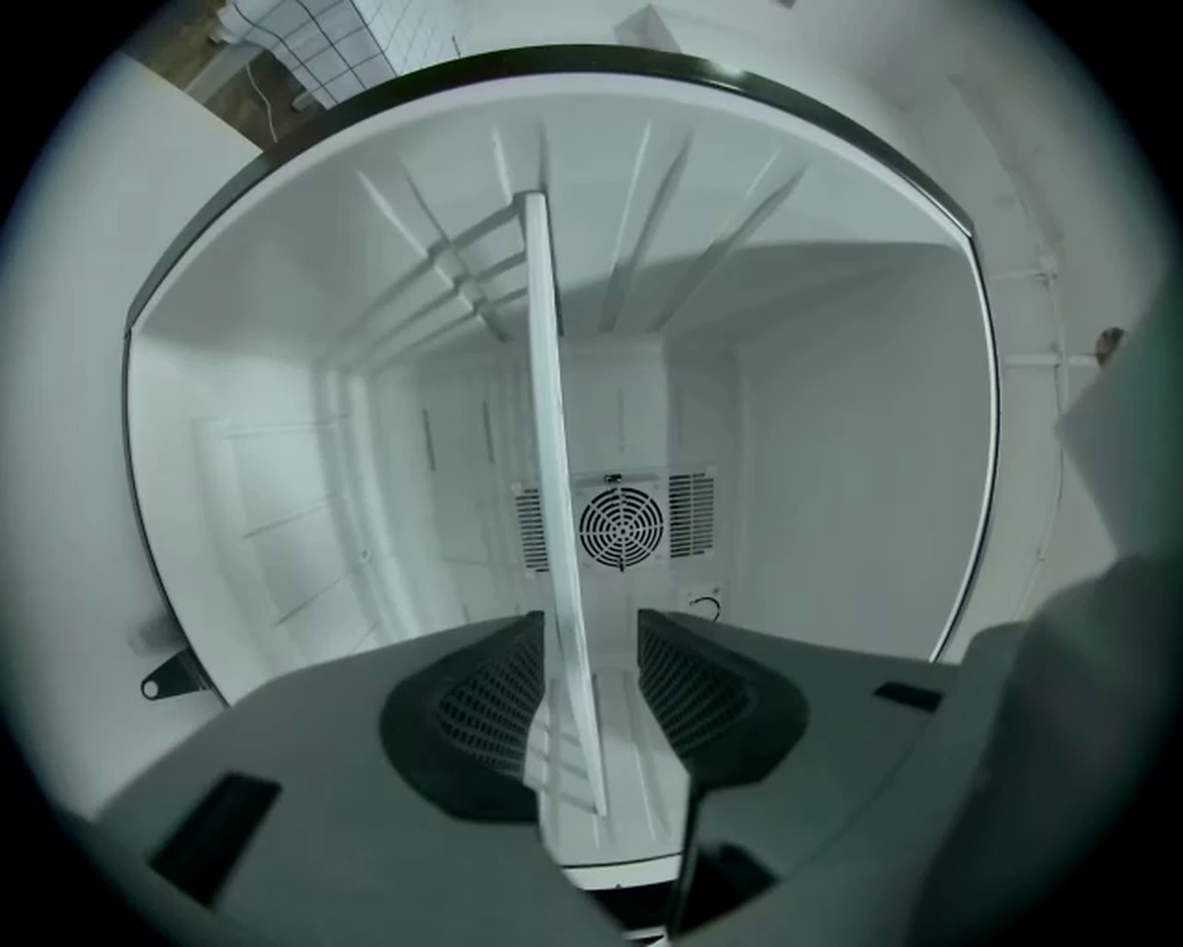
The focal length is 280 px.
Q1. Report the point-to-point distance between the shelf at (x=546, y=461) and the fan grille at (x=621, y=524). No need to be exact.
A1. 193 mm

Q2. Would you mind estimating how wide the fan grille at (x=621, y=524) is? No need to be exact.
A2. 82 mm

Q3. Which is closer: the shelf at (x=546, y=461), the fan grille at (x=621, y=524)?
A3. the shelf

